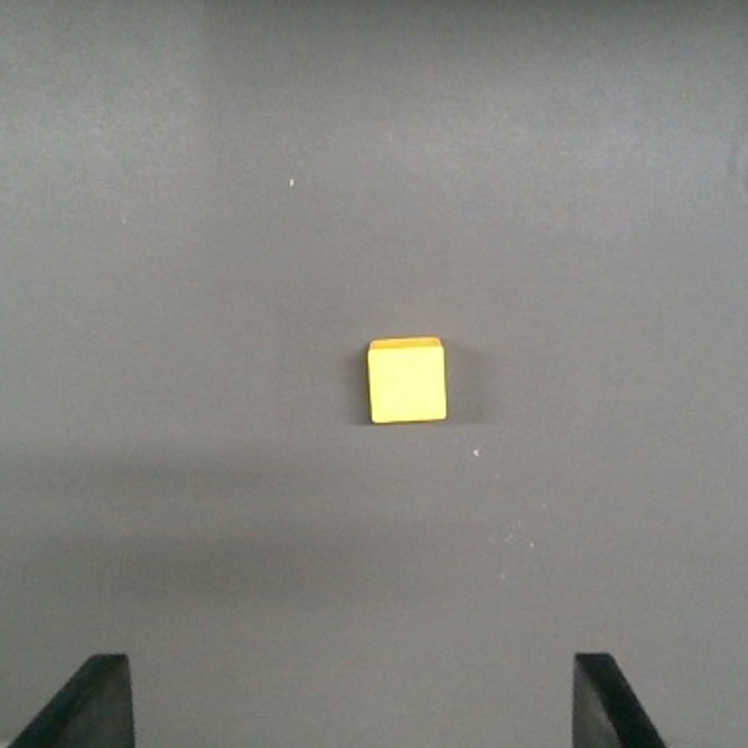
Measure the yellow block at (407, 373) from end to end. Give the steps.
True size ≈ 5.5 cm
Opposite edges: (407, 339), (407, 421)
Apparent size = 421 − 339 = 82 px
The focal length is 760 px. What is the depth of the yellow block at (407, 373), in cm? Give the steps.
Distance = focal length × true size ÷ apparent size = 760 × 5.5 ÷ 82 = 51.0 cm
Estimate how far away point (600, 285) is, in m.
0.536
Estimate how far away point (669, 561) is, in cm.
58.3
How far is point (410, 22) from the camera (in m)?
0.498
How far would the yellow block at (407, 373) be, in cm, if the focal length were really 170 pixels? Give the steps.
Distance = focal length × true size ÷ apparent size = 170 × 5.5 ÷ 82 = 11.4 cm
